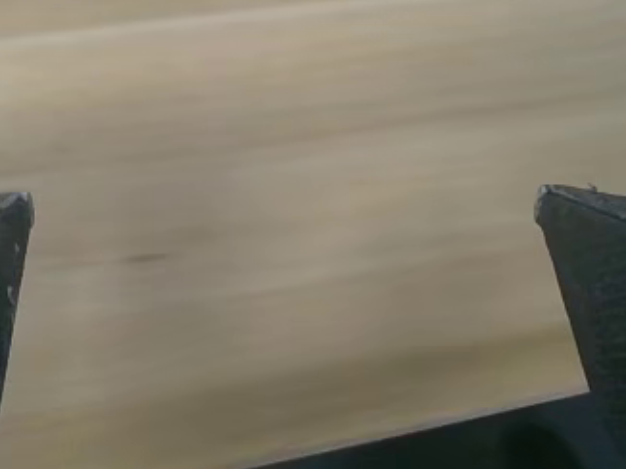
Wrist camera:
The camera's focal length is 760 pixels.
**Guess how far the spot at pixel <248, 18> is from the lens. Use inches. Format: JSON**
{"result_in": 7.0}

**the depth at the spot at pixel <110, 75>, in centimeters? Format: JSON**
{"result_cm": 16.5}

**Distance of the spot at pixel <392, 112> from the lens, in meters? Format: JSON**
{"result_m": 0.176}

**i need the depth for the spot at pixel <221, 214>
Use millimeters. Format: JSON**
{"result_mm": 159}

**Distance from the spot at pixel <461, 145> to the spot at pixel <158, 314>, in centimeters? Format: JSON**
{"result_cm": 7.8}

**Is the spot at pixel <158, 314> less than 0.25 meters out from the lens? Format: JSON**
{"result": true}

